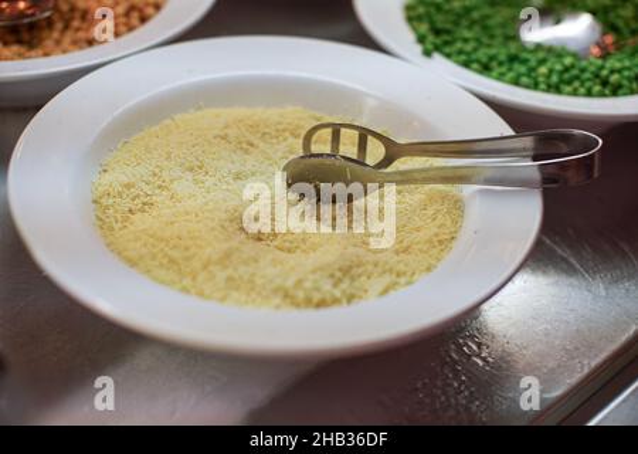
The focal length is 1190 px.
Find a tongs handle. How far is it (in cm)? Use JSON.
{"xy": [504, 175], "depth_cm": 70.2}
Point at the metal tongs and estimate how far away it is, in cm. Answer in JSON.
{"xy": [482, 169], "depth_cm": 70.3}
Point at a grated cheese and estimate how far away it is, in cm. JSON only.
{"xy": [206, 210], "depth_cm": 69.7}
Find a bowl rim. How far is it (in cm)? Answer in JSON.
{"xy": [194, 304], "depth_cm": 62.2}
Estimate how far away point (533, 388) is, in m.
0.68
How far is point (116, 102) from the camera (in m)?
0.76
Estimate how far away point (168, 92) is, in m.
0.78
